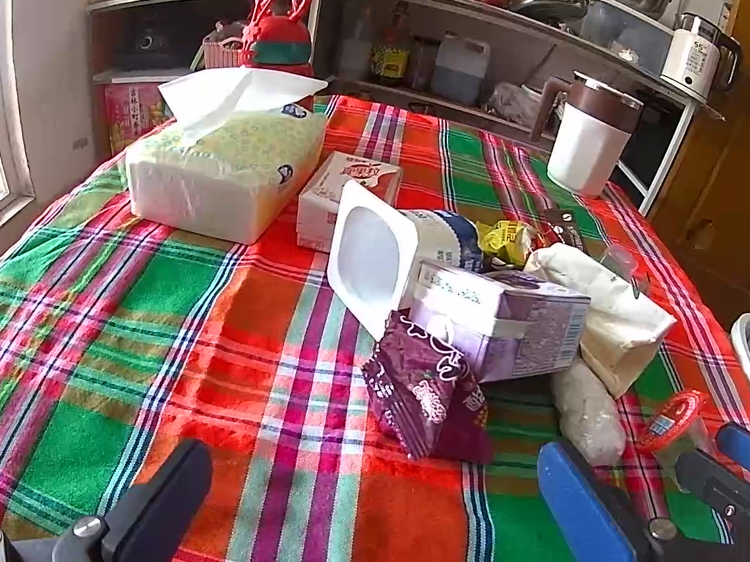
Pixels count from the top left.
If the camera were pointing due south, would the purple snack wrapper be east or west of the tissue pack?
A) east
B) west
B
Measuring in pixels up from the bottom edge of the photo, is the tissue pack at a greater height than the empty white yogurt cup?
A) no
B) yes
B
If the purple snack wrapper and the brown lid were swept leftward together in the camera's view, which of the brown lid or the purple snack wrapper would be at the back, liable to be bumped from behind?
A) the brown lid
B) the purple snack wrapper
A
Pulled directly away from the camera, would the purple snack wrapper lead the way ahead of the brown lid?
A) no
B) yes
A
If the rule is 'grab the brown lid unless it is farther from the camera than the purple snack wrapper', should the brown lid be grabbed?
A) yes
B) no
B
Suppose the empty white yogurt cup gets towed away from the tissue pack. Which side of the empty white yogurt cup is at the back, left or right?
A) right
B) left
B
